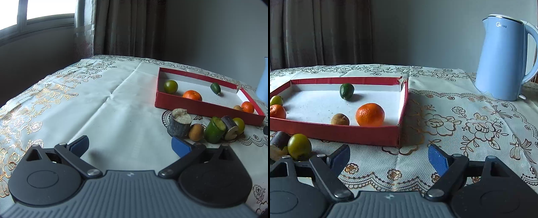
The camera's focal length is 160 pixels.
**Do you think the yellow-green fruit at x=299, y=146 or the brown fruit at x=340, y=119 is closer to the camera?**
The yellow-green fruit

**What's the distance to the larger orange at x=370, y=114 from the camera position?**
223 millimeters

**From this vantage point, how far off is the red tray at x=323, y=132?**
199 millimeters

